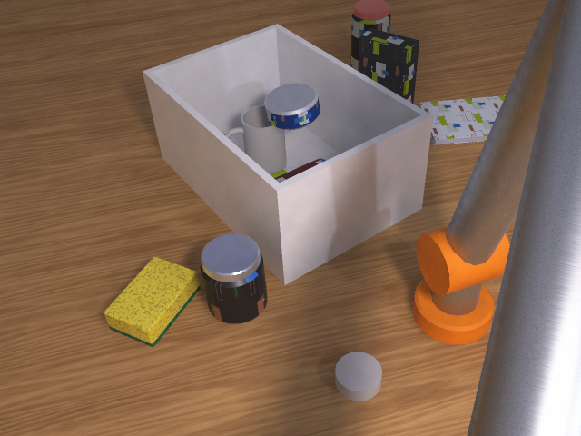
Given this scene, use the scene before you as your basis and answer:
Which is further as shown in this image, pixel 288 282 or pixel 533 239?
pixel 288 282

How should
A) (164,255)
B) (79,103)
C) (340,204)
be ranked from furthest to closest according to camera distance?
(79,103) → (164,255) → (340,204)

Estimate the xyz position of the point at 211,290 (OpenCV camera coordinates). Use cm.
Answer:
(-10.0, 9.1, 78.7)

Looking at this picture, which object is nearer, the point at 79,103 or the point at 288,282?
the point at 288,282

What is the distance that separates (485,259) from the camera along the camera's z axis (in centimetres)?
70.0

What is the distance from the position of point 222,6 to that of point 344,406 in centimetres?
115.4

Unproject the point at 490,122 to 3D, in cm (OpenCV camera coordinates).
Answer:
(35.8, -17.1, 112.0)

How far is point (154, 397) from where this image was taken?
0.748 metres

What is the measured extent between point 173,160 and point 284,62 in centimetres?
26.4

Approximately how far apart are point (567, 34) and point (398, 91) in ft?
2.244

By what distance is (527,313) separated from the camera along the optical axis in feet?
0.994

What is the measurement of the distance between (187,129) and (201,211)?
0.137 m

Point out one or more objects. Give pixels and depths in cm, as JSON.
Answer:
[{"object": "jar", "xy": [233, 278], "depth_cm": 76.4}, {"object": "cap", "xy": [358, 376], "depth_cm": 73.2}, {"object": "book", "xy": [462, 119], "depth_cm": 113.1}, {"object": "sponge", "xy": [152, 301], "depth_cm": 81.5}]

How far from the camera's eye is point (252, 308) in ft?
2.651

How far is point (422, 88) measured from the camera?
1.239m

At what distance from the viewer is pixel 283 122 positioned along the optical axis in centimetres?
96.1

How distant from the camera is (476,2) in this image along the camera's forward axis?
1.522 metres

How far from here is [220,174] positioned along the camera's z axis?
35.37 inches
